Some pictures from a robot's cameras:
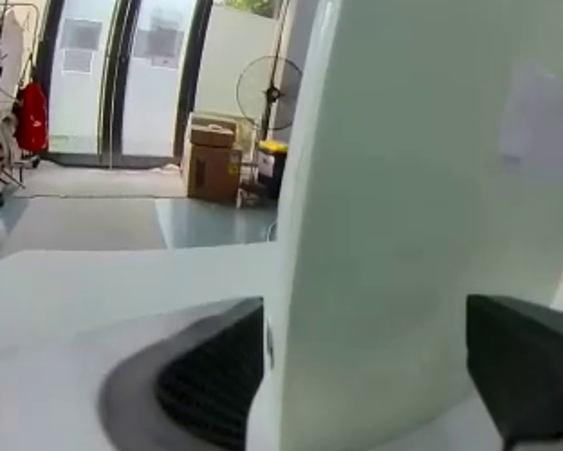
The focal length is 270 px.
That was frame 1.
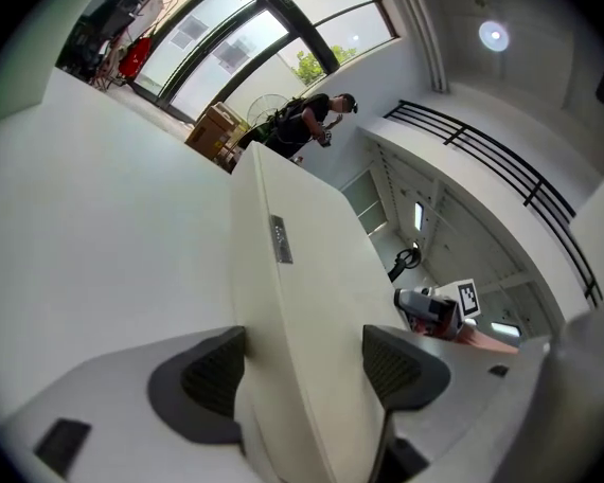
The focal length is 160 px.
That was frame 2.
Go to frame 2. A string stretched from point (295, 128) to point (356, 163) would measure 8.9 feet.
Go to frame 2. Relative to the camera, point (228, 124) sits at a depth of 5.9 feet.
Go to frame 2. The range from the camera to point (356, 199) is 14.8 feet.
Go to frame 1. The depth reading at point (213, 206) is 8.1 feet.
